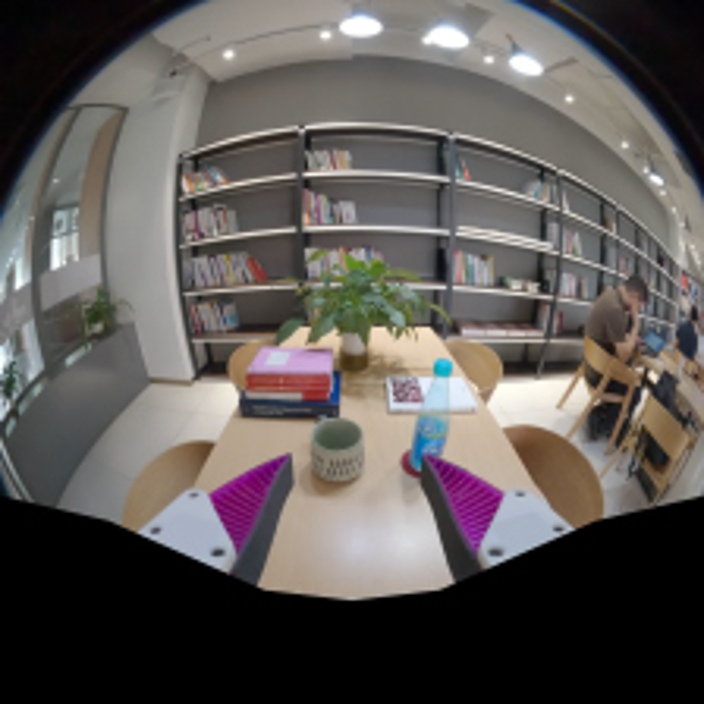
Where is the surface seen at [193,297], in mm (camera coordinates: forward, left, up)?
(2187, 1468, 498)

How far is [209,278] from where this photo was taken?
6.677 ft

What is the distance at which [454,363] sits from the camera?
0.954m

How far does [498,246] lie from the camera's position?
6.770ft

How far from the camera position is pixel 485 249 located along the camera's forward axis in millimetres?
2083

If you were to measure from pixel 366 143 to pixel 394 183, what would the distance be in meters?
0.438

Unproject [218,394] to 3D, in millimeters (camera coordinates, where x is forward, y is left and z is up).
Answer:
(2111, 1138, -366)

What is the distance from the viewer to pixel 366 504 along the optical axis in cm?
42.4

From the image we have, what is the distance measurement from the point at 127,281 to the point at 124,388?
97.5 centimetres

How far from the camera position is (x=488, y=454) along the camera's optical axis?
0.519m

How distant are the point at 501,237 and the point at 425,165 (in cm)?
84.9

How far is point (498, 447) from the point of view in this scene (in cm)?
53.4

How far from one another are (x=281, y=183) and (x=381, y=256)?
3.372 feet

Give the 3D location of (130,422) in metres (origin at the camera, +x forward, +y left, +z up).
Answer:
(1.611, 1.816, -0.584)

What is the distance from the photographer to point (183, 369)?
2162 mm

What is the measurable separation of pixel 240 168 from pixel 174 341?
63.54 inches

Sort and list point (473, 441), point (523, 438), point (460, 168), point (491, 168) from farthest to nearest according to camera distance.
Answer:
point (491, 168) → point (460, 168) → point (523, 438) → point (473, 441)

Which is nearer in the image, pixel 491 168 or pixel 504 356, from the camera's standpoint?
pixel 491 168

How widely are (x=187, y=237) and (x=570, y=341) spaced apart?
3734 millimetres

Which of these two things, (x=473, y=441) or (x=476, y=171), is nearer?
(x=473, y=441)

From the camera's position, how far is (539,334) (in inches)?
82.73

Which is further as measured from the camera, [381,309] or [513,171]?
[513,171]

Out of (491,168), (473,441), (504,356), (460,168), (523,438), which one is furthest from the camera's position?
(504,356)
